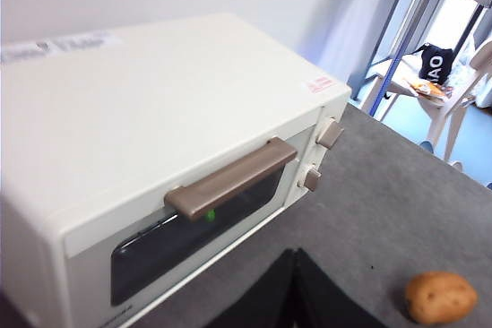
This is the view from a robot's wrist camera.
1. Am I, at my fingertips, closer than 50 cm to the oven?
Yes
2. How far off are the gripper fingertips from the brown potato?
41.7 cm
